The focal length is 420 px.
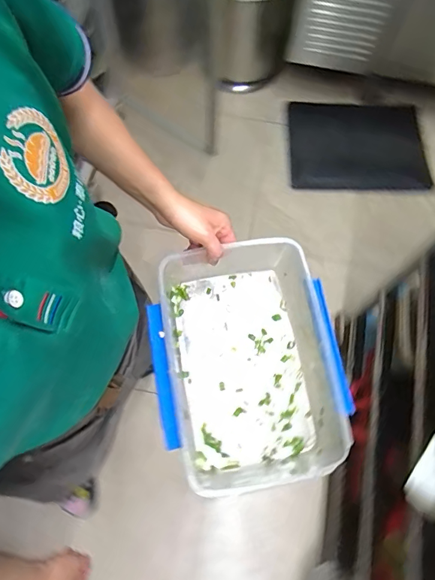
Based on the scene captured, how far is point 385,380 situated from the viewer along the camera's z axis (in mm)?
1091

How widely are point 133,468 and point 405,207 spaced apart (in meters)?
1.359

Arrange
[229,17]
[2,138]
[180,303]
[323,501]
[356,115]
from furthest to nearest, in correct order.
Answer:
[356,115], [229,17], [323,501], [180,303], [2,138]

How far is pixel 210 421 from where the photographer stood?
0.596 metres

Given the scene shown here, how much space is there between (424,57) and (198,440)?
165.0cm

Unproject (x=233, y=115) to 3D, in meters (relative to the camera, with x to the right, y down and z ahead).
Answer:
(0.069, -0.759, 1.843)

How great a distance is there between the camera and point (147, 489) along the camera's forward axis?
4.281ft

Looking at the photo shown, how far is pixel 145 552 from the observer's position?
48.17 inches

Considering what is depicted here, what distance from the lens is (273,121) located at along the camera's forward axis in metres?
1.838

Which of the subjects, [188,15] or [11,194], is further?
[188,15]

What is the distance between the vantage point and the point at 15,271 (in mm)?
256

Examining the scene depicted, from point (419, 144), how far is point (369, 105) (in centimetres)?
28.8

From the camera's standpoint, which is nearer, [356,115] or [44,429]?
[44,429]

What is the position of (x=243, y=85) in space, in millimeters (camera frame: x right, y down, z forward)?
(117, -919, 1904)

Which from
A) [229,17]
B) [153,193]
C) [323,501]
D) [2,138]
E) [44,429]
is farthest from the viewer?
[229,17]

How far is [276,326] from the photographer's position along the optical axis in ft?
2.088

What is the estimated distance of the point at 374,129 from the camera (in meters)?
1.840

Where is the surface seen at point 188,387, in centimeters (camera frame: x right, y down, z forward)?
(-4.2, 13.9, 60.4)

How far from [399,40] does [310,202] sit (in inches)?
25.34

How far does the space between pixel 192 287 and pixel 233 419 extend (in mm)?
202

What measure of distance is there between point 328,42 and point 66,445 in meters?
1.667

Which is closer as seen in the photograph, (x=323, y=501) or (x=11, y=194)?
(x=11, y=194)

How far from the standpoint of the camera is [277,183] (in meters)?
1.763
